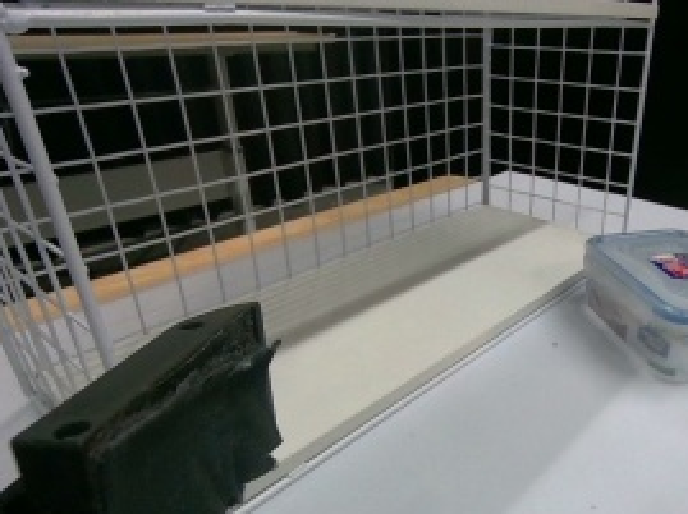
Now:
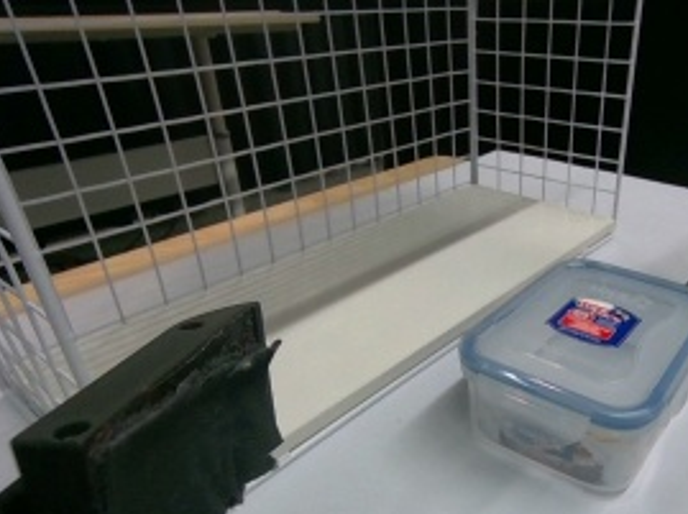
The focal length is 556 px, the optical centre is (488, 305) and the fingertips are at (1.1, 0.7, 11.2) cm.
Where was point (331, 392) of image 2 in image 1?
[345, 405]
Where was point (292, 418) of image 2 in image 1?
[308, 430]
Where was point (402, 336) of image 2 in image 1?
[415, 352]
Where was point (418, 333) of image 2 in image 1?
[430, 350]
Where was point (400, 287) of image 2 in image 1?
[413, 304]
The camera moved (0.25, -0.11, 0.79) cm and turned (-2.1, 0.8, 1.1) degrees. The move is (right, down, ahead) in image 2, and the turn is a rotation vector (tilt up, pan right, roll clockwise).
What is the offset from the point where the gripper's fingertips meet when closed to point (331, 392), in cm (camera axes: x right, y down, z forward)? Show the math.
Match in image 1: (345, 405)
Lens distortion: small
Corrected for the turn = (345, 405) rotated by (2.1, -0.8, -1.1) degrees = (339, 387)
Parallax in x = 339 − 331 = 8 px, too small to triangulate
Depth by eye ≈ 27.1 cm
Right of the camera = (x − centre x) × depth / focal length = (331 − 488) × 27.1 / 556 = -7.7 cm
Down from the camera = (y − centre y) × depth / focal length = (392 − 305) × 27.1 / 556 = 4.2 cm
From the fingertips = (right, down, depth) − fingertips = (-7.7, 4.2, 27.1) − (1.1, 0.7, 11.2) = (-8.8, 3.5, 15.9) cm
Is that point where the fingertips would close? no
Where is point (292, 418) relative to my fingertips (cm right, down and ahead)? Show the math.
Match in image 1: (308, 430)
Lens distortion: small
Corrected for the turn = (308, 430) rotated by (2.1, -0.8, -1.1) degrees = (303, 413)
Parallax in x = 303 − 292 = 11 px
Pixels from centre = 303 − 488 = -185 px
Depth = (focal length × move right − pixels from centre × move ahead) / parallax = (556 × 0.25 − (-185) × 0.79) / 11 = (139 − (-146.15)) / 11 = 285.15 / 11 = 25.9 cm
Right of the camera = (x − centre x) × depth / focal length = (292 − 488) × 25.9 / 556 = -9.1 cm
Down from the camera = (y − centre y) × depth / focal length = (418 − 305) × 25.9 / 556 = 5.3 cm
From the fingertips = (right, down, depth) − fingertips = (-9.1, 5.3, 25.9) − (1.1, 0.7, 11.2) = (-10.2, 4.6, 14.7) cm
Is that point where the fingertips would close? no
